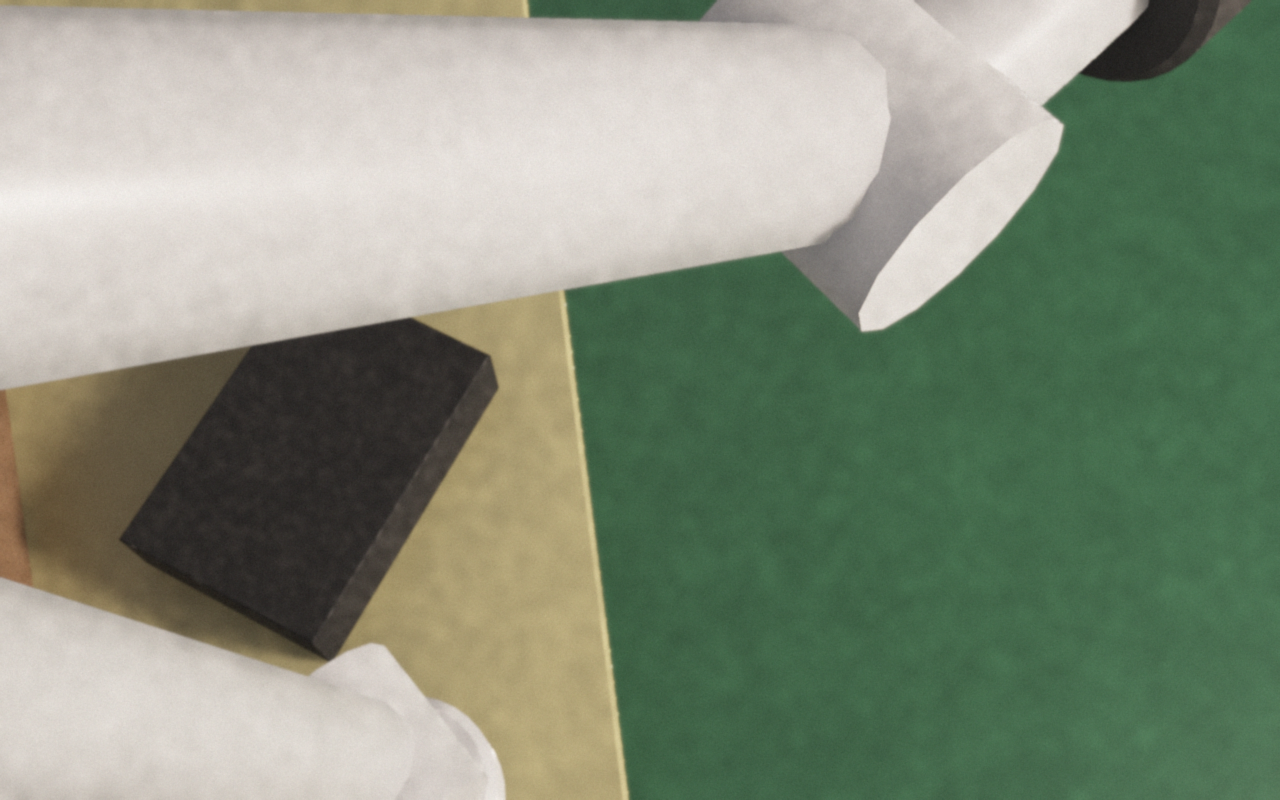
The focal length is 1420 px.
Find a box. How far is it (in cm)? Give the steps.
Location: (314, 474)
Edges: (216, 397), (418, 519)
Size in the image = √((418 - 216)² + (519 - 397)²) = 236 px
Physical size ≈ 9.9 cm
Distance = focal length · physical size / size in the image = 1420 · 9.9 / 236 = 59.6 cm
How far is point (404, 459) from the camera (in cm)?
58.5
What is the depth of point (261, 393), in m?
0.598
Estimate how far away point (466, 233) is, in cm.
18.5
